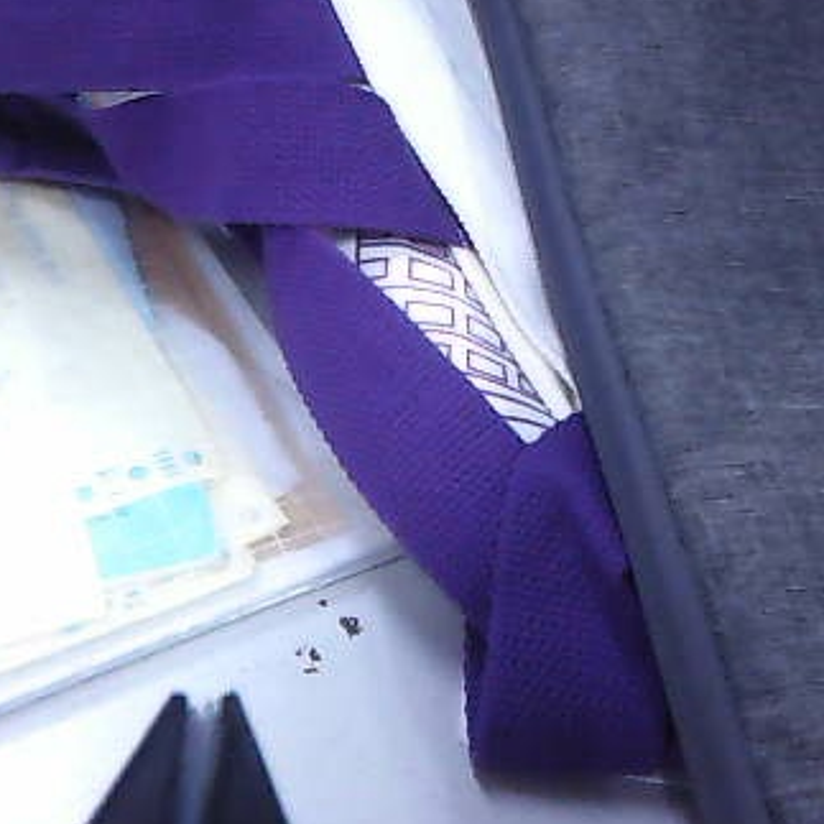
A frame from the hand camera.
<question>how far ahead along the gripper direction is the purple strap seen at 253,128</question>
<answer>7.0in more.</answer>
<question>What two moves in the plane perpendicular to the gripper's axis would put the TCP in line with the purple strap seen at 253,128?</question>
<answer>It's 0.3in to the left and 1.1in down.</answer>
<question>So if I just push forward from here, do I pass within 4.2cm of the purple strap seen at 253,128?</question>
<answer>Yes</answer>
